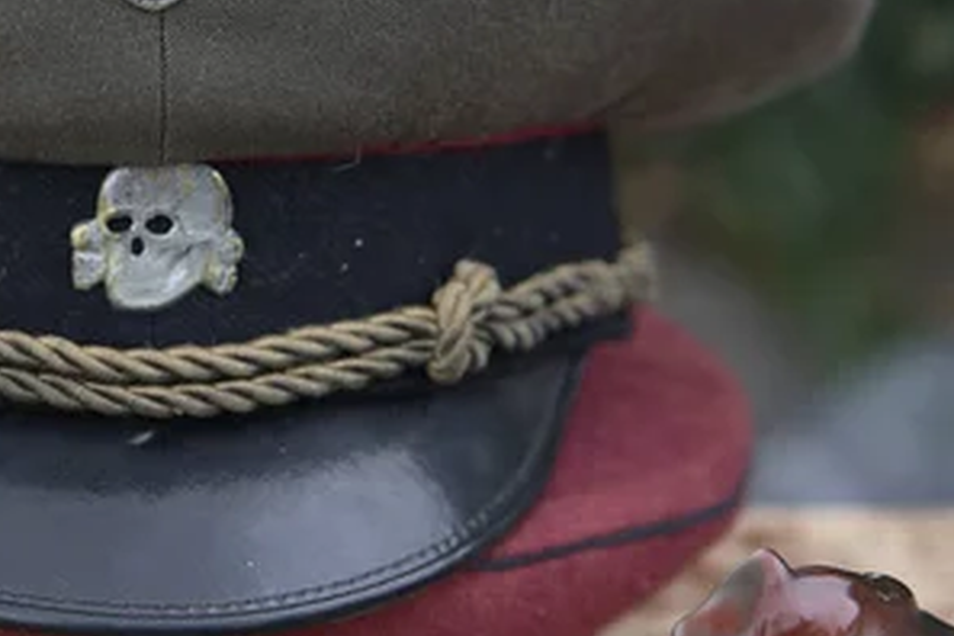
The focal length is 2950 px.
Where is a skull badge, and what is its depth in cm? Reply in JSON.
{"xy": [159, 236], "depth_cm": 52.4}
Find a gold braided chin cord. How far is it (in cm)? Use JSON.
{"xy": [117, 371], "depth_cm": 51.8}
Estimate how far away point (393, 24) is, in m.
0.513
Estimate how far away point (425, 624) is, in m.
0.531
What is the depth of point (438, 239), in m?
0.543
